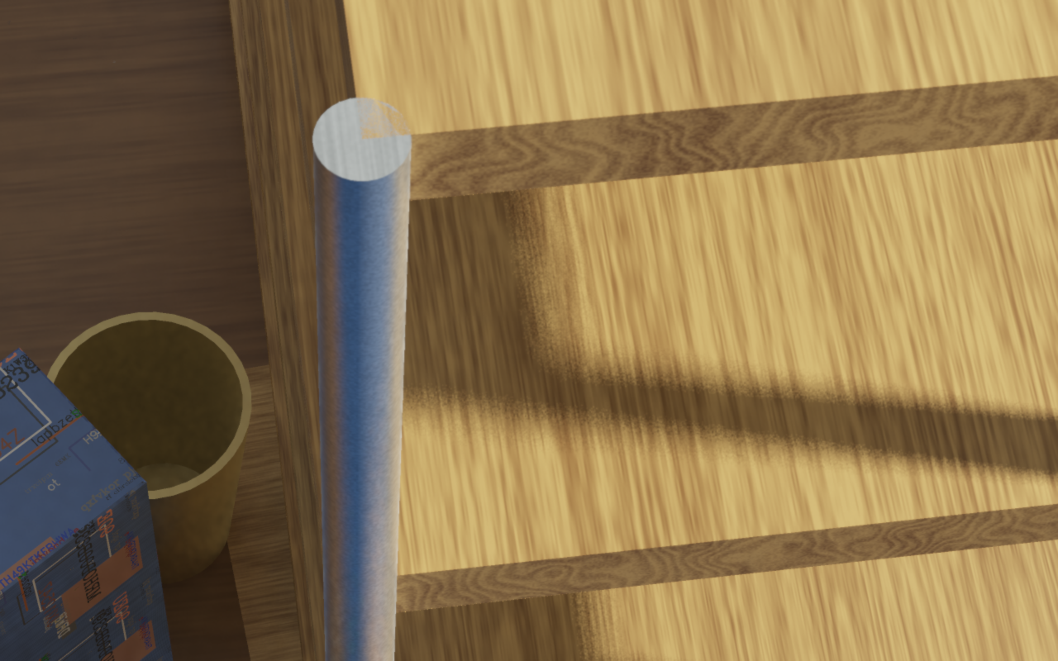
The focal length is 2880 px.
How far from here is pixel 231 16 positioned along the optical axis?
1.127 metres

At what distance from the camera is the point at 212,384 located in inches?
39.10

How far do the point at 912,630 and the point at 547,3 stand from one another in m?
0.322

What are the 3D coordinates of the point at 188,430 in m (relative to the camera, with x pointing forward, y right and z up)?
(1.028, -0.122, -0.036)

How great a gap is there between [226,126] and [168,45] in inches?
1.76

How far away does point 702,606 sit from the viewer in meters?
0.691

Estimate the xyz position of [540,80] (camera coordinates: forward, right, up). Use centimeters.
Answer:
(39.9, 0.2, 3.5)

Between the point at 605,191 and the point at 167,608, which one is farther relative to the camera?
the point at 167,608

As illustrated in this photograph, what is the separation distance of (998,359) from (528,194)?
0.318ft

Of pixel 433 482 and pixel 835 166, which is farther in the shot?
pixel 835 166

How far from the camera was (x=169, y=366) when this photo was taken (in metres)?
0.997

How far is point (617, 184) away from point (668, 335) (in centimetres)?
3.5

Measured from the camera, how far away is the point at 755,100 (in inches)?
15.72

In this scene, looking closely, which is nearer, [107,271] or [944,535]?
[944,535]

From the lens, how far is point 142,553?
2.926 feet

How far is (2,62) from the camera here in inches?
44.61

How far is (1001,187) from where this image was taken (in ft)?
1.880
